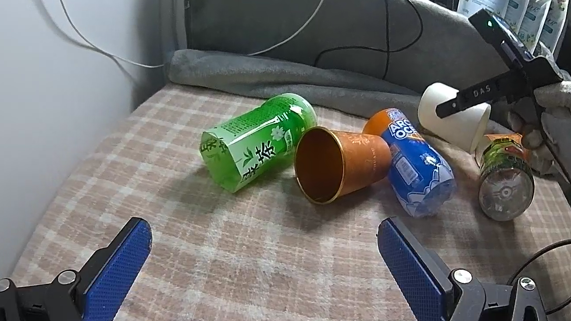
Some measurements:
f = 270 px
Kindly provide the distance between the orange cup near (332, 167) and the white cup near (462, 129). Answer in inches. 7.2
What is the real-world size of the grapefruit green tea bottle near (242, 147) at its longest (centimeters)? 12.3
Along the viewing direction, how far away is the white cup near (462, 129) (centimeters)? 27.6
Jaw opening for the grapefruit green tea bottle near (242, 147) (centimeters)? 5.5
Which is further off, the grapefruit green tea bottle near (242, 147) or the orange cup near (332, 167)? orange cup
